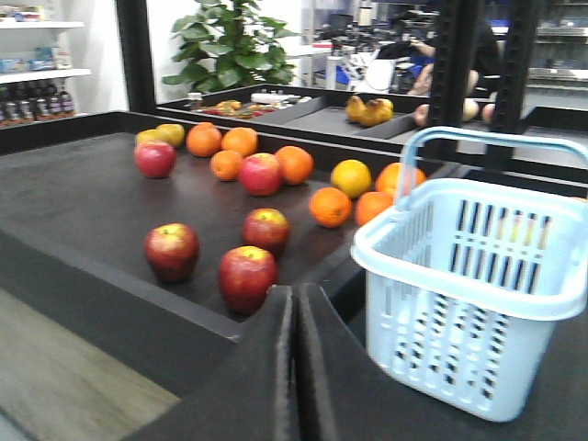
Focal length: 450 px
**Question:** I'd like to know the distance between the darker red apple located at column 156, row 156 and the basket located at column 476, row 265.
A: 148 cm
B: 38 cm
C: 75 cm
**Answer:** C

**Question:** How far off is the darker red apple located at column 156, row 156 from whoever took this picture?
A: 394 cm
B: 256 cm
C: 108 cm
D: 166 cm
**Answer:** C

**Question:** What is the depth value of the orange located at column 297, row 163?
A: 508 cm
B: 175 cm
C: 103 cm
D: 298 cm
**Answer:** C

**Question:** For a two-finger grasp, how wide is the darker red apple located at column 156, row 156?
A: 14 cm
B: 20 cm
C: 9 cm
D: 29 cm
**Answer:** C

